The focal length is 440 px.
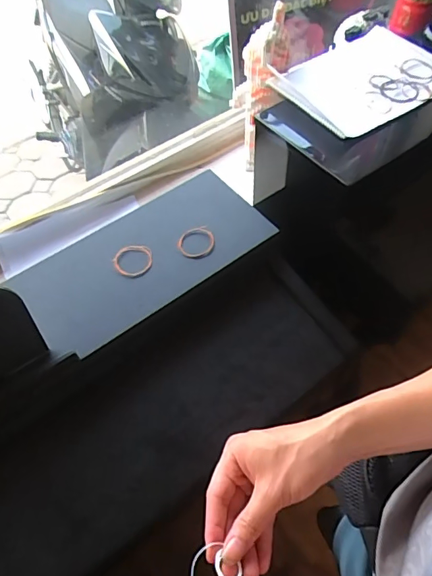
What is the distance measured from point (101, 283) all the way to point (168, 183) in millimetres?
503

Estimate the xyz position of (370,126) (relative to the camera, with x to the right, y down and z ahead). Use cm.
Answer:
(26.0, -27.1, 74.5)

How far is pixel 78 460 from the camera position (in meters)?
0.61

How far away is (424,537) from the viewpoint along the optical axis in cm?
37.2

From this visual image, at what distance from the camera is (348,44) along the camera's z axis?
921 mm

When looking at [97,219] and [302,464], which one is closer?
[302,464]

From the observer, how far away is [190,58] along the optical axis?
5.706 ft

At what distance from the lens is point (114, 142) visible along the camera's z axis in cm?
189.1

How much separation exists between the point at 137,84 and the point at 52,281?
4.066ft

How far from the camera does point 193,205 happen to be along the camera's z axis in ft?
2.52

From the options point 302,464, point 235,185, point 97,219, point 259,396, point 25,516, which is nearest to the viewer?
point 302,464

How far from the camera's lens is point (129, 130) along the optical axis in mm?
1815

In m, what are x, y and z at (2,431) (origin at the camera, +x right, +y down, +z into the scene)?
(-0.284, 0.191, 0.589)

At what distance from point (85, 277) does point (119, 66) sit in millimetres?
1279

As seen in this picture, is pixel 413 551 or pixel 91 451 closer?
pixel 413 551

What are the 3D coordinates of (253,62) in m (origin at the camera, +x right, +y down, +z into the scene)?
(0.074, -0.442, 0.871)

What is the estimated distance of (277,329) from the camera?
706 mm

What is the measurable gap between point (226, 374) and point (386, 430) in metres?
0.33

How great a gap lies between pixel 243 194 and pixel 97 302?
580 mm

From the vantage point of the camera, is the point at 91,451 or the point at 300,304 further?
the point at 300,304

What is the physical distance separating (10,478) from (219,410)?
29.5cm

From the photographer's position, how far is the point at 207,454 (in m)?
0.64

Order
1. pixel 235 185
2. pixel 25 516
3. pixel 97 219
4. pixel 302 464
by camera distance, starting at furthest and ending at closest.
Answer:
pixel 235 185, pixel 97 219, pixel 25 516, pixel 302 464
